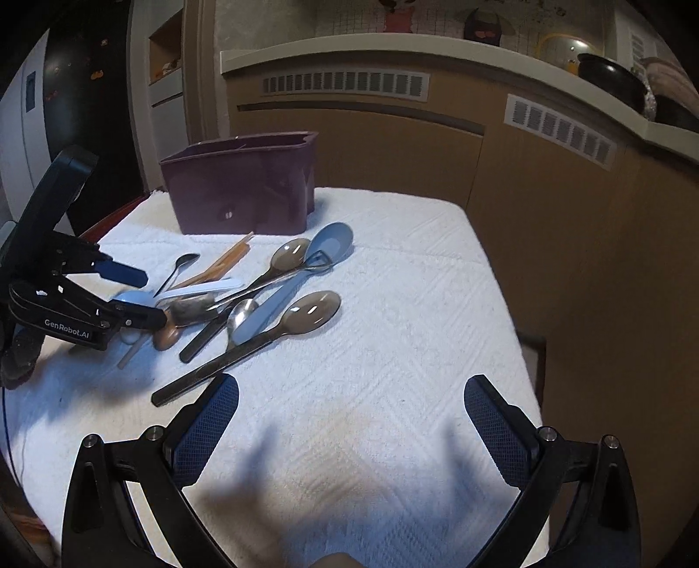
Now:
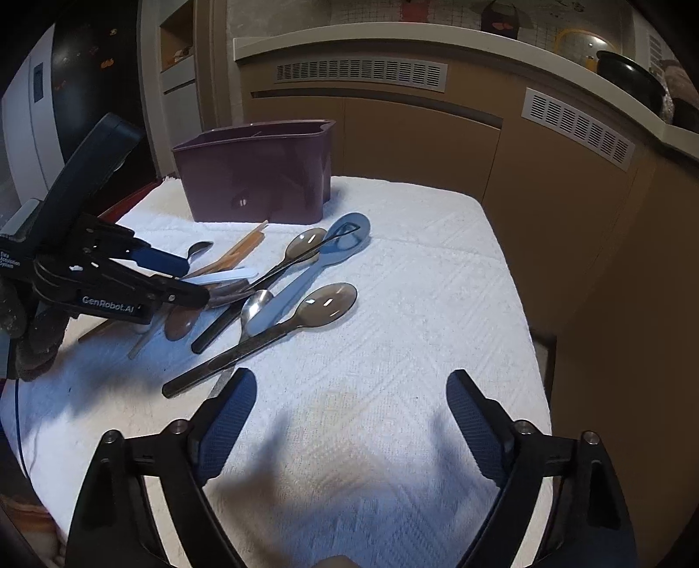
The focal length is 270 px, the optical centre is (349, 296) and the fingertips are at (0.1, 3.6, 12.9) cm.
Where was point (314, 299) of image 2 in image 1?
[298, 307]
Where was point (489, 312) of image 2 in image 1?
[473, 315]
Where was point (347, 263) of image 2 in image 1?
[331, 272]
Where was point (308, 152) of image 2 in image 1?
[292, 164]
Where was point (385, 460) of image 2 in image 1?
[373, 463]
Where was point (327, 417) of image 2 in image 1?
[314, 422]
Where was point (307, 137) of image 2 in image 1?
[291, 149]
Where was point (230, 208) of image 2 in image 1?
[217, 220]
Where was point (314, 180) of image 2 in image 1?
[298, 192]
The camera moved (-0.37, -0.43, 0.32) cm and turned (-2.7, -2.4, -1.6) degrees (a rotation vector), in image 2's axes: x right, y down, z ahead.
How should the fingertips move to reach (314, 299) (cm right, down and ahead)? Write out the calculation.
Same point in image 1: (298, 307)
Lens distortion: small
Without the rotation = (298, 307) rotated by (2.7, 2.4, 1.6) degrees = (310, 293)
Shift in y = 293 − 299 = -6 px, too small to triangulate
Estimated depth ≈ 20.5 cm
Right of the camera = (x − centre x) × depth ÷ focal length = (314 − 349) × 20.5 ÷ 270 = -2.7 cm
Down from the camera = (y − centre y) × depth ÷ focal length = (299 − 296) × 20.5 ÷ 270 = 0.2 cm
From the fingertips = (right, down, depth) − fingertips = (-2.7, 0.2, 20.5) − (0.1, 3.6, 12.9) = (-2.8, -3.4, 7.6) cm
Would closing now pinch that exact spot? no
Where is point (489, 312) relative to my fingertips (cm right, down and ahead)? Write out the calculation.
Same point in image 1: (473, 315)
Lens distortion: too large to triangulate
Estimated depth ≈ 21.4 cm
Right of the camera ≈ 12.2 cm
Down from the camera ≈ 1.4 cm
From the fingertips = (right, down, depth) − fingertips = (12.2, 1.4, 21.4) − (0.1, 3.6, 12.9) = (12.1, -2.2, 8.5) cm
Would closing now pinch that exact spot? no
